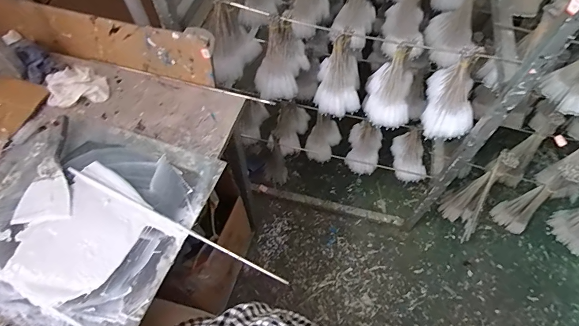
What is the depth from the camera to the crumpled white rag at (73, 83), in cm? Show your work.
Edges: (47, 89), (107, 80)
Real size across the line of sight ≈ 12.9 cm
Apparent size = √((107 - 47)² + (89 - 80)²) = 61 px
Focal length ≈ 350 px
Depth = focal length × real size / apparent size = 350 × 12.9 / 61 = 74.0 cm
